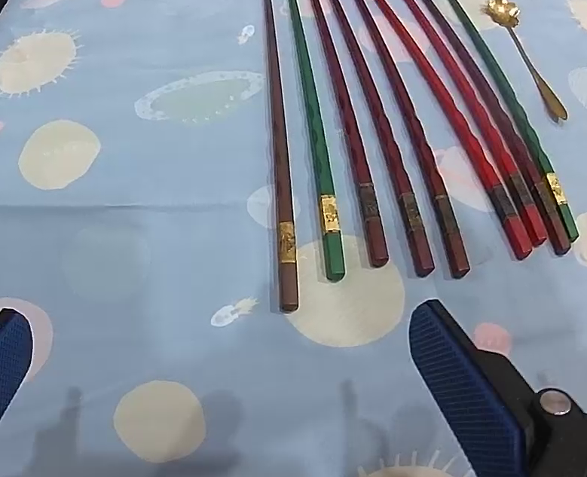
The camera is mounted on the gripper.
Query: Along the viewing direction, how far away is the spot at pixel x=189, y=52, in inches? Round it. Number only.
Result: 10
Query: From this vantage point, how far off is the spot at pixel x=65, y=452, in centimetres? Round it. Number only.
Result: 16
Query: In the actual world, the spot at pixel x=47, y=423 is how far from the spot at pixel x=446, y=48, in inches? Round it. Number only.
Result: 12
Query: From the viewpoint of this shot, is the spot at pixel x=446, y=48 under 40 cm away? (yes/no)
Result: Yes
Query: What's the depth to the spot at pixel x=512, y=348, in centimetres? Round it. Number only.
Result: 19
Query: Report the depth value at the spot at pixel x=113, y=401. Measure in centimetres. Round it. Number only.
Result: 17
